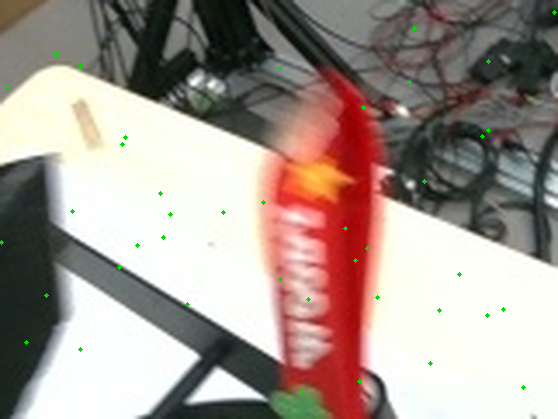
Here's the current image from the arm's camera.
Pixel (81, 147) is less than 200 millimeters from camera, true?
nope

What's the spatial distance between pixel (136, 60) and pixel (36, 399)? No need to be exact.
961 millimeters

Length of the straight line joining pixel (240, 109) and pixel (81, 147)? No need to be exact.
938 millimeters

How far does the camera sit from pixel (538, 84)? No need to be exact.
1271 millimeters

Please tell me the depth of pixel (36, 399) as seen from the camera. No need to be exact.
401 millimeters

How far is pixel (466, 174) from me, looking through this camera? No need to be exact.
1197 millimeters

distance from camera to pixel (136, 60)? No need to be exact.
1285 millimeters

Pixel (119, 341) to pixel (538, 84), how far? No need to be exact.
1048 millimeters

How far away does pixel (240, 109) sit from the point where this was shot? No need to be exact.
1472 millimeters

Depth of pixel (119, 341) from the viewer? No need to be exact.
411 millimeters

